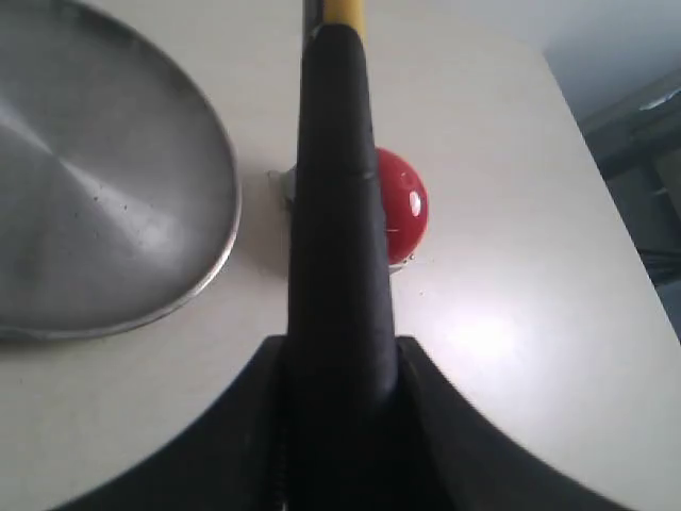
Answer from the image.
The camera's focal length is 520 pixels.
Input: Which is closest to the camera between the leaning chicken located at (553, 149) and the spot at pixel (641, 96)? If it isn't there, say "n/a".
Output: n/a
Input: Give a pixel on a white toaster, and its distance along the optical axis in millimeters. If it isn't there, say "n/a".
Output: n/a
